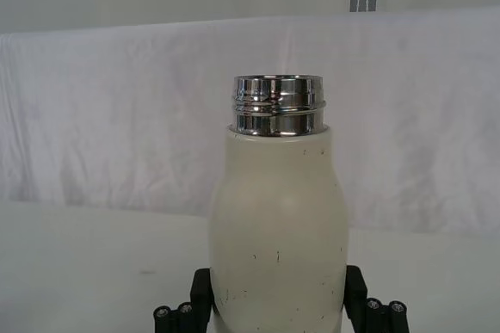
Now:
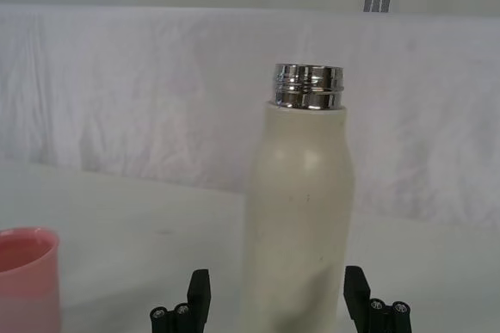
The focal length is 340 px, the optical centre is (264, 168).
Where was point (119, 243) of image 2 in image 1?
[96, 290]
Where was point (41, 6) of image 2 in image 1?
[9, 35]
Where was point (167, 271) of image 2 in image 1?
[148, 321]
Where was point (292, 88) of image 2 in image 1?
[256, 109]
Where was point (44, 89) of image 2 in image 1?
[18, 122]
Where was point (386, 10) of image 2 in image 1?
[374, 8]
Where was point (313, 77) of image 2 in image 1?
[283, 92]
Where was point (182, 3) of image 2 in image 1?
[159, 21]
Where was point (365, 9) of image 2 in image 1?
[351, 9]
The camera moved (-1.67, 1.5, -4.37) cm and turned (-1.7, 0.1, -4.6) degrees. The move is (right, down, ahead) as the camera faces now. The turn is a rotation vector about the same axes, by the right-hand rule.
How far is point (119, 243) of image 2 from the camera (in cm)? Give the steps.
Same point in image 1: (96, 290)
Lens distortion: small
Corrected for the turn = (96, 290) rotated by (1.7, -0.1, 4.6) degrees = (88, 265)
Shift in x = 88 - 119 = -31 px
Pixels from centre = 88 - 264 = -176 px
Depth = (focal length × move right - pixels from centre × move ahead) / shift = (340 × (-1.67) - (-176) × (-4.37)) / (-31) = (-567.8 - 769.12) / (-31) = -1336.92 / (-31) = 43.1 cm
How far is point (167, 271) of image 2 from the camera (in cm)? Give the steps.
Same point in image 1: (148, 321)
Lens distortion: small
Corrected for the turn = (148, 321) rotated by (1.7, -0.1, 4.6) degrees = (137, 299)
Shift in x = 137 - 167 = -30 px
Pixels from centre = 137 - 264 = -127 px
Depth = (focal length × move right - pixels from centre × move ahead) / shift = (340 × (-1.67) - (-127) × (-4.37)) / (-30) = (-567.8 - 554.99) / (-30) = -1122.79 / (-30) = 37.4 cm
